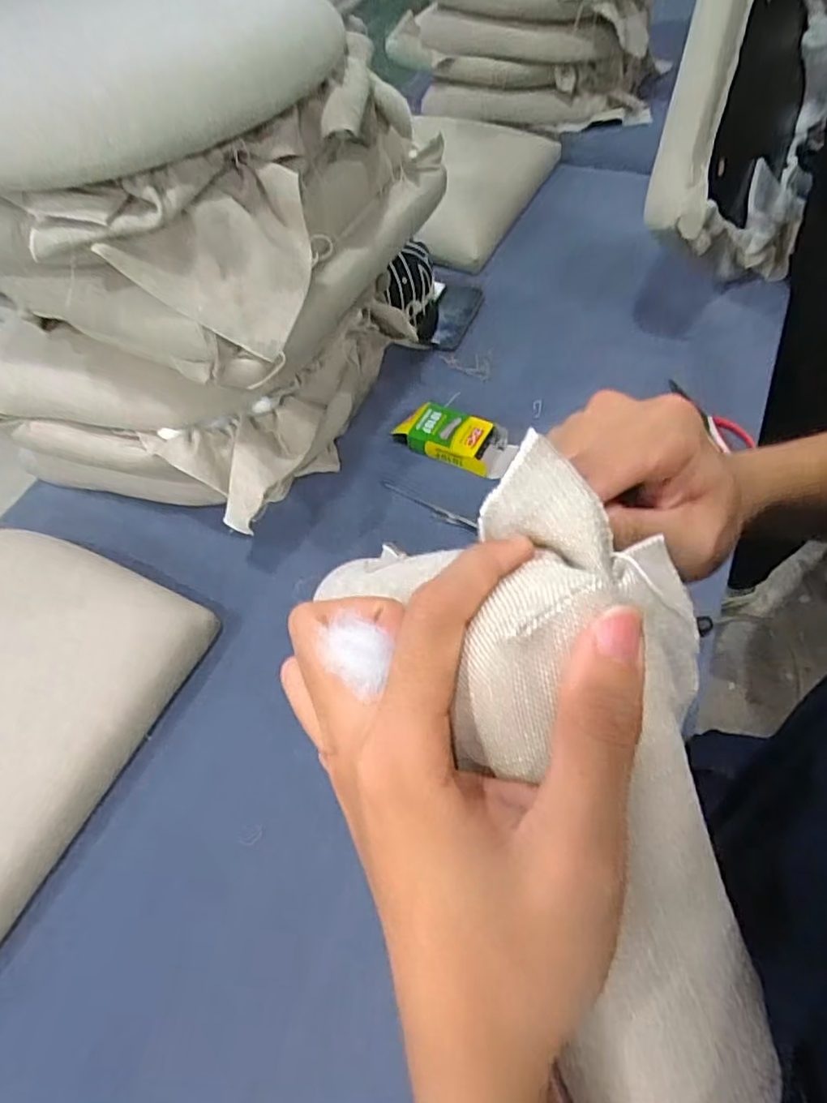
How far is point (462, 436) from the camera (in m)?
0.91
